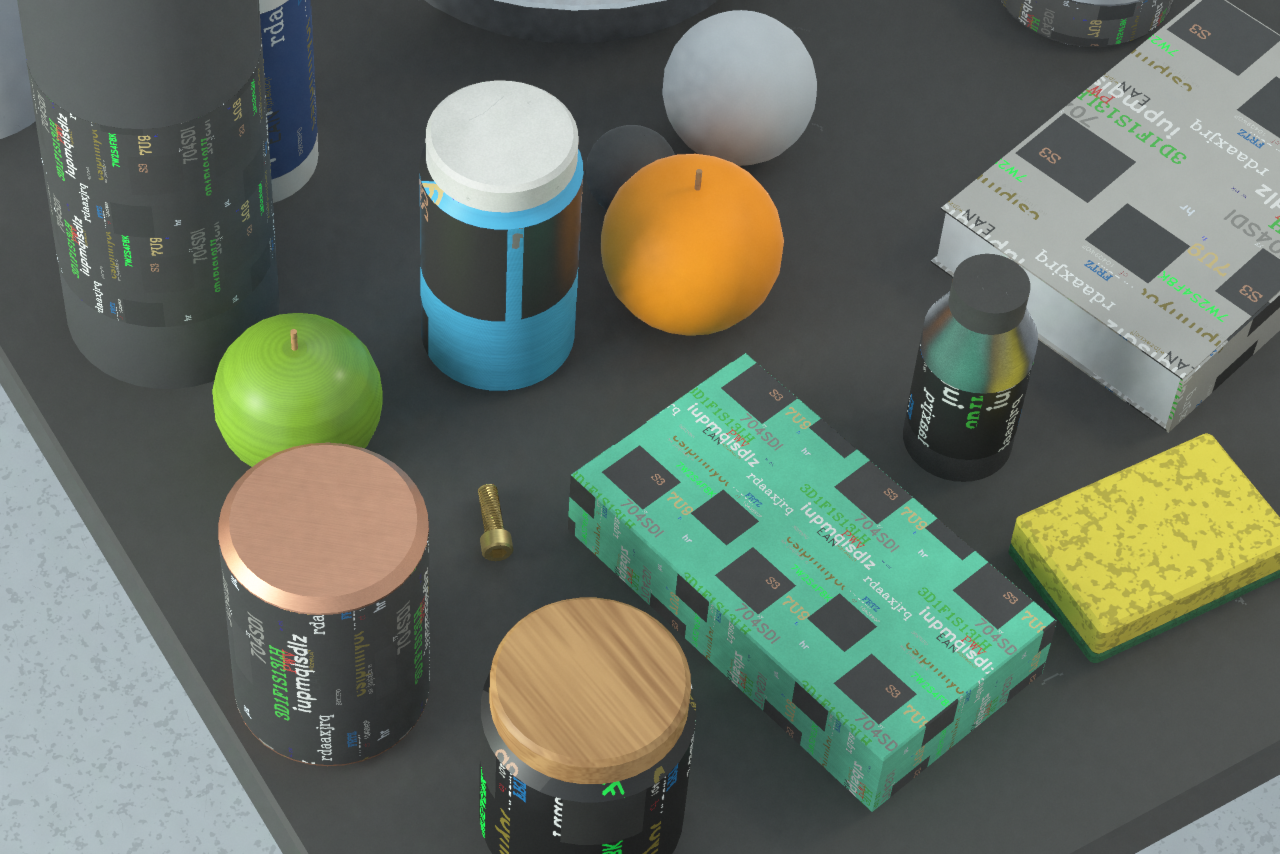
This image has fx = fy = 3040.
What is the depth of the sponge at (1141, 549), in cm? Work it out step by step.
Physical size ~ 9.8 cm
Opposite edges: (1041, 597), (1260, 494)
Size in the image = sqrt((1260 - 1041)**2 + (597 - 494)**2) = 242 px
Distance from the camera = focal length * physical size / size in the image = 3040 * 9.8 / 242 = 123.1 cm
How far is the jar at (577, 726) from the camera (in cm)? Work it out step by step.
Physical size ~ 7.5 cm
Opposite edges: (480, 726), (694, 726)
Size in the image = 694 - 480 = 214 px
Distance from the camera = focal length * physical size / size in the image = 3040 * 7.5 / 214 = 106.5 cm
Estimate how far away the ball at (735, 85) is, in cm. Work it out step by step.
Physical size ~ 6.5 cm
Opposite edges: (667, 64), (813, 109)
Size in the image = sqrt((813 - 667)**2 + (109 - 64)**2) = 153 px
Distance from the camera = focal length * physical size / size in the image = 3040 * 6.5 / 153 = 129.2 cm
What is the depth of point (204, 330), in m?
1.216
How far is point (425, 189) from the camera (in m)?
1.171
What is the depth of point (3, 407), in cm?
239.0
